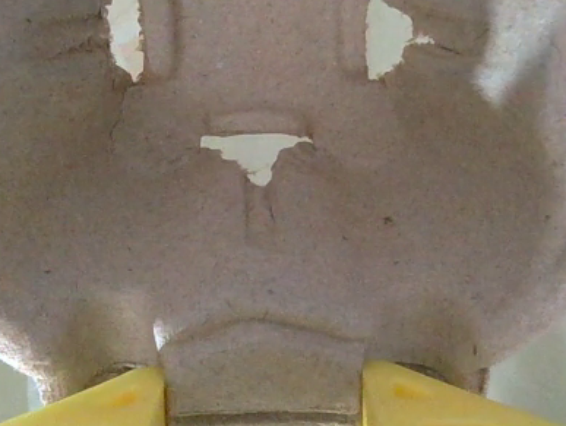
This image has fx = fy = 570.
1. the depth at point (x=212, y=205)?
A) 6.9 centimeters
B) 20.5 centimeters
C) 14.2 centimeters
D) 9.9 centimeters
D) 9.9 centimeters
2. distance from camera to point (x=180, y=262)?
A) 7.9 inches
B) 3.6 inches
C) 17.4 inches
B) 3.6 inches
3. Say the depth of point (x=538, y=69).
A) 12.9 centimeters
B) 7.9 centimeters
B) 7.9 centimeters
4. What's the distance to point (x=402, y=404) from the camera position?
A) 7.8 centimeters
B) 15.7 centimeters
A) 7.8 centimeters
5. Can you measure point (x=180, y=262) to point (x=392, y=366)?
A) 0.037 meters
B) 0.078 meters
A) 0.037 meters
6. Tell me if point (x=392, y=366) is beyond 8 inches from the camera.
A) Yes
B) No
B) No
